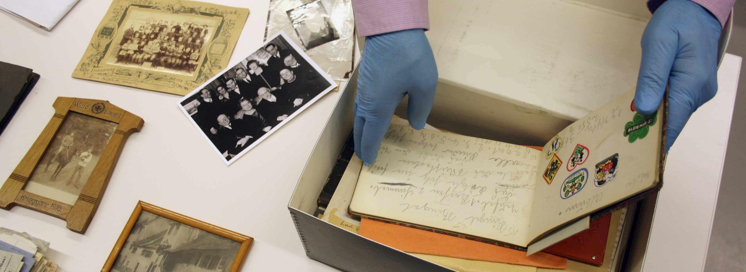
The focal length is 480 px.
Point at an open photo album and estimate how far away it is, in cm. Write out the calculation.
Location: (513, 176)
Opposite edges: (351, 201), (662, 156)
Apparent size = √((662 − 351)² + (201 − 156)²) = 314 px
True size ≈ 34.2 cm
Depth = focal length × true size / apparent size = 480 × 34.2 / 314 = 52.3 cm
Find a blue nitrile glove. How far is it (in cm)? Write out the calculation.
Location: (391, 86)
Opposite edges: (362, 159), (415, 29)
Apparent size = √((415 − 362)² + (159 − 29)²) = 140 px
True size ≈ 14.3 cm
Depth = focal length × true size / apparent size = 480 × 14.3 / 140 = 49.0 cm
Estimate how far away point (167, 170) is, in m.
0.62
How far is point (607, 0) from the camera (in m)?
0.57
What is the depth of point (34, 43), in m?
0.73
